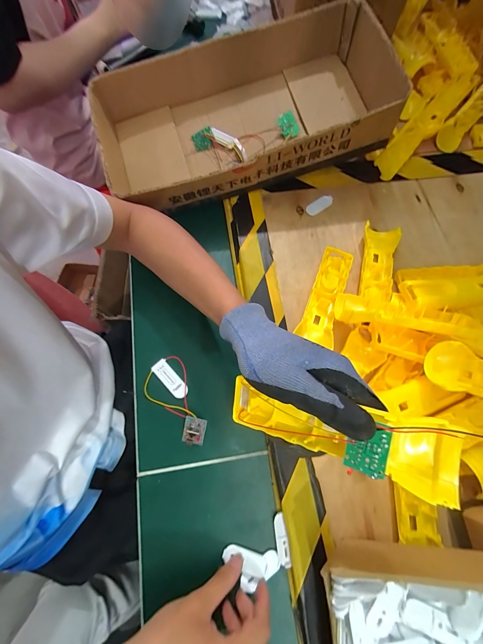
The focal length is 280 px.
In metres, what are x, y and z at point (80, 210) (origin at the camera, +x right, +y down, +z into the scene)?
(-0.163, -0.113, 0.280)

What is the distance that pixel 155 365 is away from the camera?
36.8 cm

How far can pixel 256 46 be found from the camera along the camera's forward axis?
1.328ft

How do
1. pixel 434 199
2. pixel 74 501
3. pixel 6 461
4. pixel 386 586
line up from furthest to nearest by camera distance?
pixel 434 199 → pixel 74 501 → pixel 6 461 → pixel 386 586

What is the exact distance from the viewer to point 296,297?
0.39 meters

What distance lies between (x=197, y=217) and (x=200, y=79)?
219mm

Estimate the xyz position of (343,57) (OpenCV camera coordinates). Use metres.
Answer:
(0.167, -0.434, 0.453)

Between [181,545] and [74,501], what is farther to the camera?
[74,501]

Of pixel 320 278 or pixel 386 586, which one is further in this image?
pixel 320 278

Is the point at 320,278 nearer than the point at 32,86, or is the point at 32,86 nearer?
the point at 320,278

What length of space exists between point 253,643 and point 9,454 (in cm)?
30.1

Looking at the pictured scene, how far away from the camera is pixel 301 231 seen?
429mm

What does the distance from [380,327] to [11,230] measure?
403mm

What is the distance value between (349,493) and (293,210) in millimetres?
395

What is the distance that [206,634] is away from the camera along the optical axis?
0.773 feet

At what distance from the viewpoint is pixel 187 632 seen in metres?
0.23

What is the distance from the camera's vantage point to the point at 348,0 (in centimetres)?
40.6

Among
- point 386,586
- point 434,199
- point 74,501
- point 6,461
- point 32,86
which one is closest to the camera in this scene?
point 386,586

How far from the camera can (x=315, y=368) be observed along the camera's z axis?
0.656 ft

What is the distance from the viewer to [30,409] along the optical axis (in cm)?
31.7

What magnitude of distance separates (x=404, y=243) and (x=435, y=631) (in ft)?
1.42

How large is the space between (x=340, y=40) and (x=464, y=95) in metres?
0.28

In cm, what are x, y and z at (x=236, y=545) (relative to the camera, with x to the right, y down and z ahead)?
(-0.6, 25.1, 31.0)
